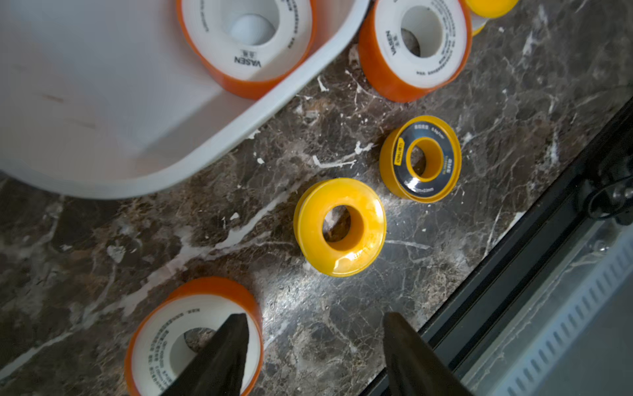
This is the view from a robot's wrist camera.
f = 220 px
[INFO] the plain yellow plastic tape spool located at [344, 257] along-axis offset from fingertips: 4.6cm.
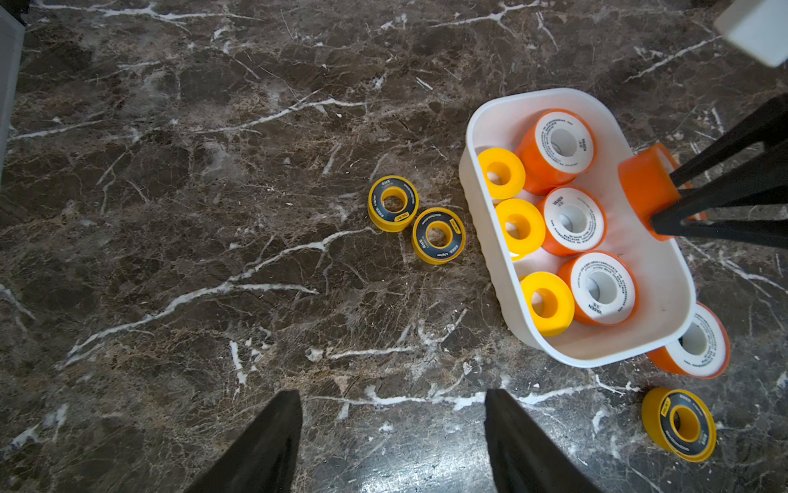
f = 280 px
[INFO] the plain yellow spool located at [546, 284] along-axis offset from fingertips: 16.5cm.
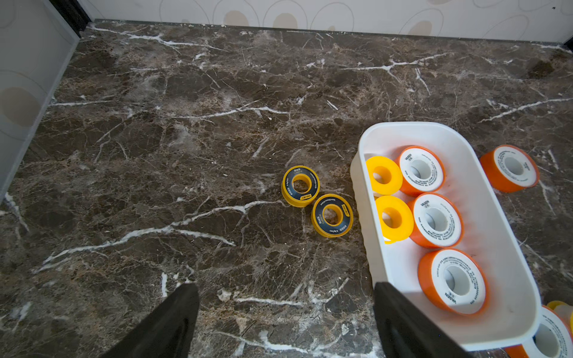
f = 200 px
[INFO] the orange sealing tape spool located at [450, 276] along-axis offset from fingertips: 12.0cm.
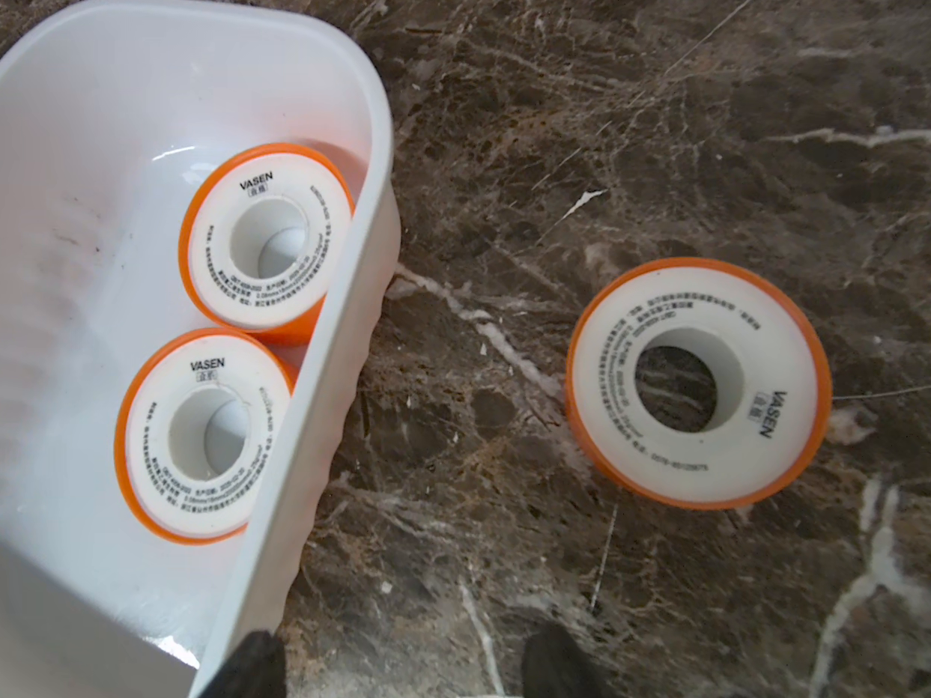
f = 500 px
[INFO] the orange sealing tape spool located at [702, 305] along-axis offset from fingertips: 8.6cm.
